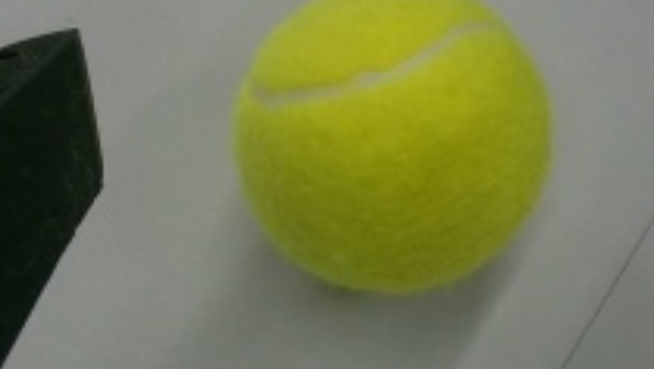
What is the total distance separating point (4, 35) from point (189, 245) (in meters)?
0.08

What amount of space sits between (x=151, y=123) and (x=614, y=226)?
0.13 m

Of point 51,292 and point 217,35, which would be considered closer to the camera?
point 51,292

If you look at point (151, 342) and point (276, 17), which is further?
point (276, 17)

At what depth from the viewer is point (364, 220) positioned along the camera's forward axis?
12.2 cm

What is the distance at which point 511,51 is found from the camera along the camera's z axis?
128mm

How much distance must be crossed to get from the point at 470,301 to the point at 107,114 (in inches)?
4.16

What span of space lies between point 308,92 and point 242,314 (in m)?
0.07

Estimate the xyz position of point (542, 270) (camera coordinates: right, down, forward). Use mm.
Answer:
(55, 22, 173)

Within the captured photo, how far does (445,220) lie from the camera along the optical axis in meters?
0.12

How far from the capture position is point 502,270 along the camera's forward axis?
17.3cm

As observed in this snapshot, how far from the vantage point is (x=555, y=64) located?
0.19 metres

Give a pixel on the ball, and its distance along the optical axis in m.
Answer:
(392, 132), 0.118 m

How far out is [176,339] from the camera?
0.16m

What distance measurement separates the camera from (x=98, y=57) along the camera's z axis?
0.612 feet

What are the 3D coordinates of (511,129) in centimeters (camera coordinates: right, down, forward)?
(3.4, -1.0, 12.3)

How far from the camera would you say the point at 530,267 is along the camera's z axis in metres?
0.17

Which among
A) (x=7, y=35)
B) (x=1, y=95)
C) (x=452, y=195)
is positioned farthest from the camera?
(x=7, y=35)
